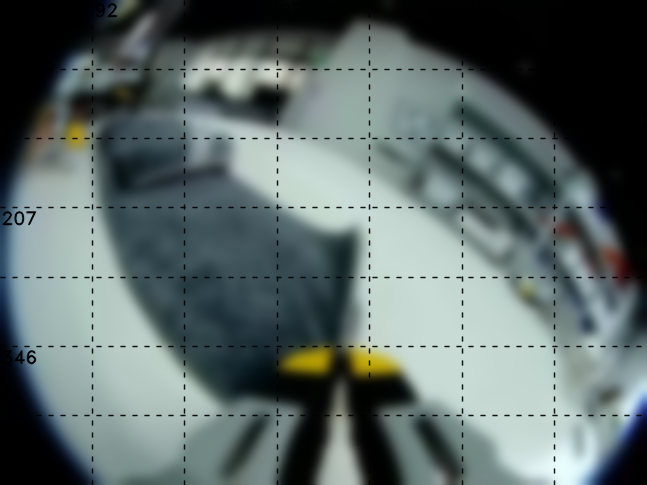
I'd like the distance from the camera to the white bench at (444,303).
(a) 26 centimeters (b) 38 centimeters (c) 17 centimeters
(a) 26 centimeters
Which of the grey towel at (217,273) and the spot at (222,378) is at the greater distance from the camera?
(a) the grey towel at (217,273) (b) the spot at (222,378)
(a) the grey towel at (217,273)
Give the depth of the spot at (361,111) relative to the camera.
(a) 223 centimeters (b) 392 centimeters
(a) 223 centimeters
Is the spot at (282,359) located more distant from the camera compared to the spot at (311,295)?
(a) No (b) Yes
(a) No
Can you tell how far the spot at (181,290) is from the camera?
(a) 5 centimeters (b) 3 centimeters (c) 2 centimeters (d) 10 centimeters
(d) 10 centimeters
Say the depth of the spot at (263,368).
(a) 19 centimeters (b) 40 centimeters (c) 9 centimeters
(c) 9 centimeters
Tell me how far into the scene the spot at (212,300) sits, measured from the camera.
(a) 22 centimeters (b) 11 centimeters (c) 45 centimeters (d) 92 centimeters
(b) 11 centimeters
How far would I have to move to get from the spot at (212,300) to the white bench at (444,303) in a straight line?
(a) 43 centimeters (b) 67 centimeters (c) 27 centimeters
(c) 27 centimeters
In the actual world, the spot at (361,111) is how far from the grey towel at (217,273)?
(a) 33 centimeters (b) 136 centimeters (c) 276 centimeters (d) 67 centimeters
(c) 276 centimeters
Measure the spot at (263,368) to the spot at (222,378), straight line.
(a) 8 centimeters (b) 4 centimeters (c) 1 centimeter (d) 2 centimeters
(d) 2 centimeters
